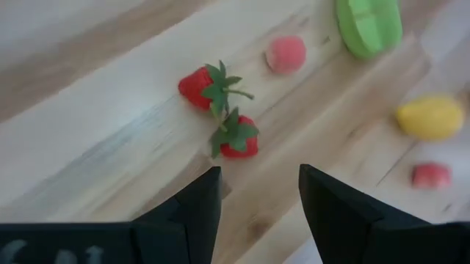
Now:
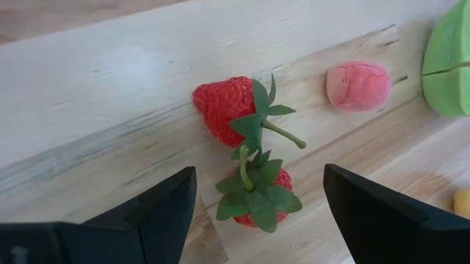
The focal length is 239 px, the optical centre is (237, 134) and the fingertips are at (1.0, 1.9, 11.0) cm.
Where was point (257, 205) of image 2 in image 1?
[232, 139]
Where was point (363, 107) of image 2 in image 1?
[292, 67]
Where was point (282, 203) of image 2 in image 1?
[247, 133]
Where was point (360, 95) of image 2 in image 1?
[285, 60]
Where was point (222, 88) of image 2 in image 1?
[193, 76]
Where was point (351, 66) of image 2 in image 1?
[275, 42]
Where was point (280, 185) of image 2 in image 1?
[243, 123]
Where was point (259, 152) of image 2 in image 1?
[227, 109]
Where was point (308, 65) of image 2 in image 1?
[252, 49]
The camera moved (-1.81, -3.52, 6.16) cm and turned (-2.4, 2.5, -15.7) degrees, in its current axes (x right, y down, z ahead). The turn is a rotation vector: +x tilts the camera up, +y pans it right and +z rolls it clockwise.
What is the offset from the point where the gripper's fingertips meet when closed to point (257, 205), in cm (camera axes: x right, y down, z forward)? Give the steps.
Match in image 1: (232, 139)
Lens distortion: small
With the camera's turn undone = (232, 139) rotated by (2.4, -2.5, 15.7) degrees = (222, 126)
Shift in y = 126 - 205 = -79 px
Pixels from centre = 126 - 134 = -8 px
Depth = (focal length * move down - pixels from centre * move ahead) / shift = (239 * (-3.52) - (-8) * 6.16) / (-79) = (-841.28 - (-49.28)) / (-79) = -792 / (-79) = 10.0 cm
Right of the camera = (x - centre x) * depth / focal length = (257 - 237) * 10.0 / 239 = 0.8 cm
Down from the camera = (y - centre y) * depth / focal length = (205 - 134) * 10.0 / 239 = 3.0 cm
Offset = (right, down, depth) - fingertips = (0.8, 3.0, 10.0) - (1.0, 1.9, 11.0) = (-0.2, 1.1, -1.0) cm
Between the fingers? yes
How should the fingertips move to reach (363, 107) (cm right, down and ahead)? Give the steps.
Match in image 1: (292, 67)
Lens distortion: small
With the camera's turn undone = (292, 67) rotated by (2.4, -2.5, 15.7) degrees = (299, 73)
Shift in x = 299 - 363 = -64 px
Pixels from centre = 299 - 237 = 62 px
Depth = (focal length * move right - pixels from centre * move ahead) / shift = (239 * (-1.81) - 62 * 6.16) / (-64) = (-432.59 - 381.92) / (-64) = -814.51 / (-64) = 12.7 cm
Right of the camera = (x - centre x) * depth / focal length = (363 - 237) * 12.7 / 239 = 6.7 cm
Down from the camera = (y - centre y) * depth / focal length = (107 - 134) * 12.7 / 239 = -1.4 cm
Offset = (right, down, depth) - fingertips = (6.7, -1.4, 12.7) - (1.0, 1.9, 11.0) = (5.7, -3.3, 1.7) cm
Between the fingers? no
